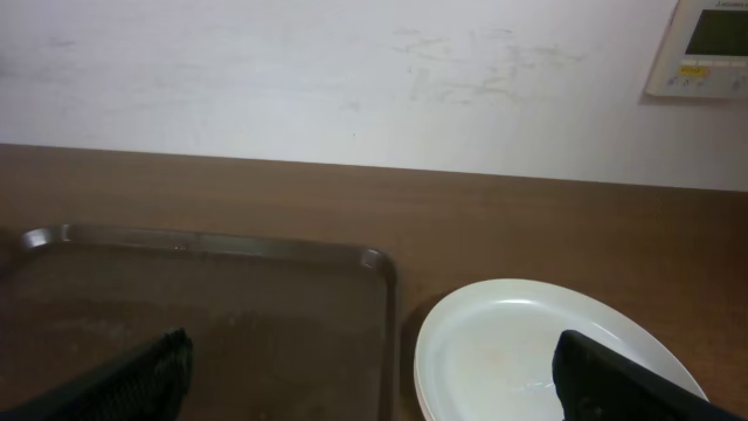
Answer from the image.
**Question:** What forward advance puts the fingertips level with the plate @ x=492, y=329? Round it.
**Answer:** The plate: 7 inches.

**Question:** What distance along the pointing axis separates the jaws from the wet tray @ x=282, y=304? Round it.
**Answer:** 8 inches more.

**Question:** If I wanted my jaws lined up with the plate, how far would I slide sideways? Round it.
**Answer:** 4 inches right, approximately.

**Question:** so is the wet tray left of the tool tip or what
**Answer:** yes

